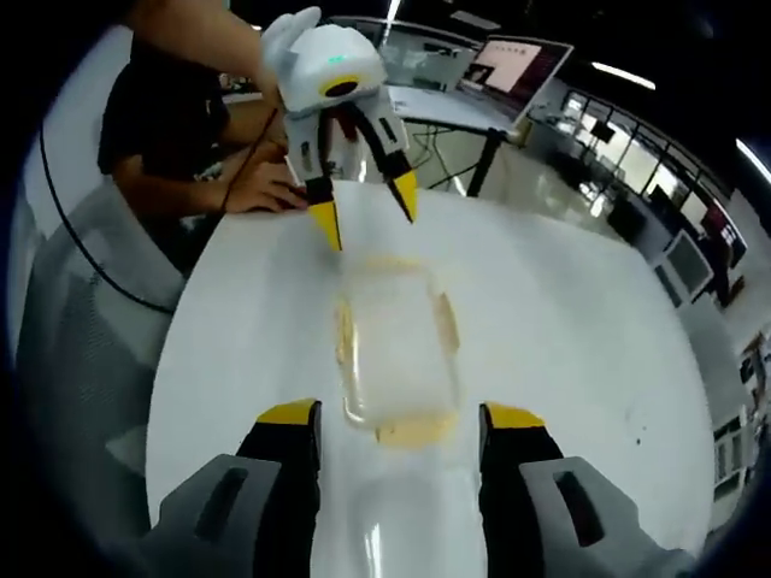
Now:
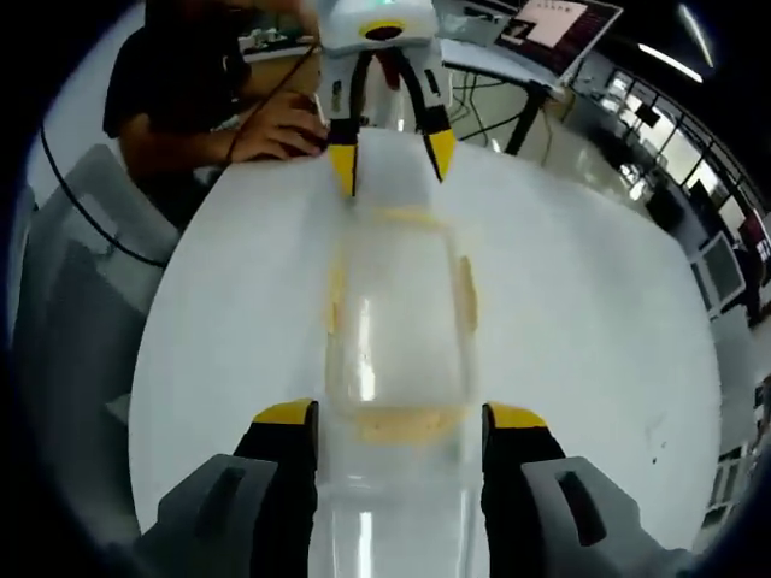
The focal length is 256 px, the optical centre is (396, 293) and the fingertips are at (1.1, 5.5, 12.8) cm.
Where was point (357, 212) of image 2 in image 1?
[345, 259]
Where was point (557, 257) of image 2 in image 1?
[521, 283]
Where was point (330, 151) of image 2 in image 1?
[313, 208]
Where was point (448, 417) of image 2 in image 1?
[443, 422]
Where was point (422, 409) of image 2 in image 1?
[419, 416]
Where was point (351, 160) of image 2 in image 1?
[332, 214]
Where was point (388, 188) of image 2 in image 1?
[368, 234]
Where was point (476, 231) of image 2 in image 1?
[451, 269]
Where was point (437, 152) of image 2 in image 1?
[404, 195]
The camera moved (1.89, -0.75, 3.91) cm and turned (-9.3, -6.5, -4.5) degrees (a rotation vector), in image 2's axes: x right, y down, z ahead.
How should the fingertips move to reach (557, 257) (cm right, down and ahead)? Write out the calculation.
In image 1: (521, 283)
Lens distortion: too large to triangulate
Depth by eye ≈ 25.6 cm
Right of the camera ≈ 18.9 cm
Down from the camera ≈ -4.3 cm
From the fingertips = (right, down, depth) - fingertips = (18.9, -4.3, 25.6) - (1.1, 5.5, 12.8) = (17.8, -9.8, 12.8) cm
Would closing now pinch that exact spot? no
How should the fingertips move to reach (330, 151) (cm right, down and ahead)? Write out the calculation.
In image 1: (313, 208)
Lens distortion: too large to triangulate
Depth by eye ≈ 17.6 cm
Right of the camera ≈ -5.2 cm
Down from the camera ≈ -11.3 cm
From the fingertips = (right, down, depth) - fingertips = (-5.2, -11.3, 17.6) - (1.1, 5.5, 12.8) = (-6.3, -16.8, 4.8) cm
Would closing now pinch that exact spot? no
